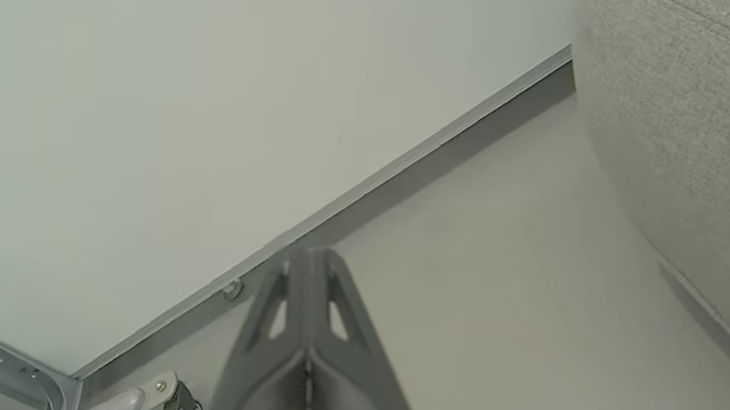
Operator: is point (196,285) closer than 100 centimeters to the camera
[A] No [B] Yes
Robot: B
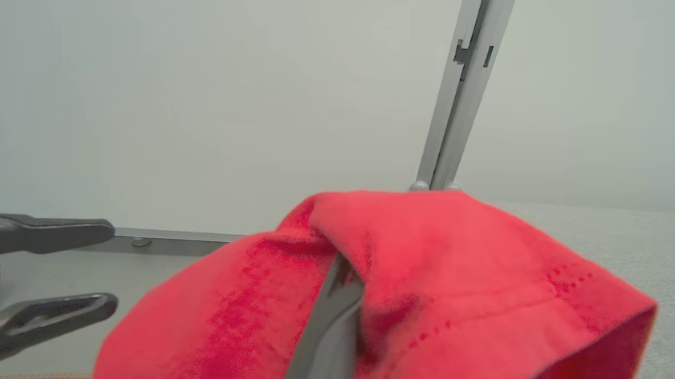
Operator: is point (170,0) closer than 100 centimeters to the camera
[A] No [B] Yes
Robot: B
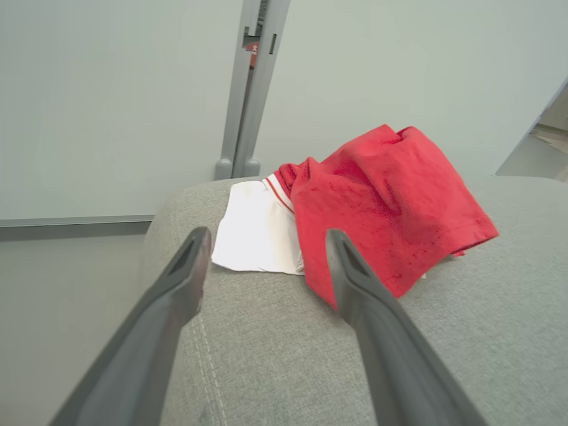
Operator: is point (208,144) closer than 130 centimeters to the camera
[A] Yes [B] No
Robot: A
